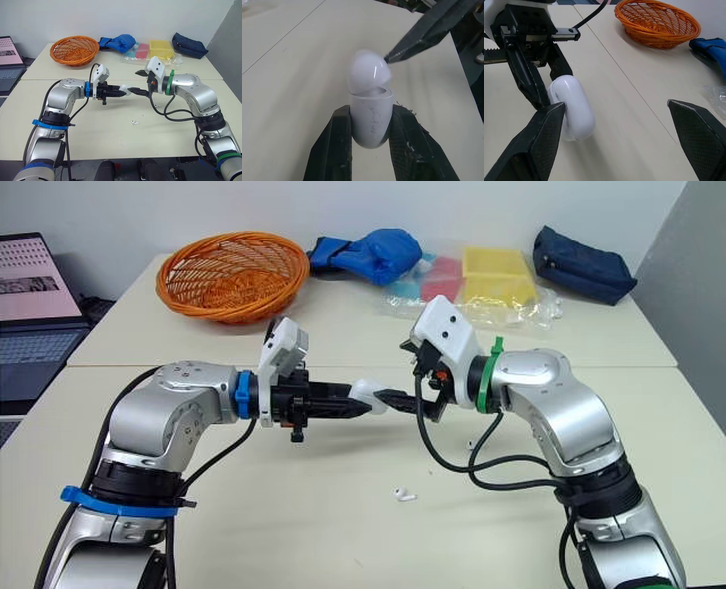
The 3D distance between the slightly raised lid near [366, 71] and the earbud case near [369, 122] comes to 2.2 centimetres.
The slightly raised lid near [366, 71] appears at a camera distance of 7.4 centimetres.
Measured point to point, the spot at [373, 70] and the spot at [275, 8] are 46.8 centimetres apart.
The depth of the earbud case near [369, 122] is 7.4 centimetres.
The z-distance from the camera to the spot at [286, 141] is 19.8 centimetres.
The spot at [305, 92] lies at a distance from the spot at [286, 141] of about 8.4 centimetres.
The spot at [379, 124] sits 7.5 centimetres from the camera.
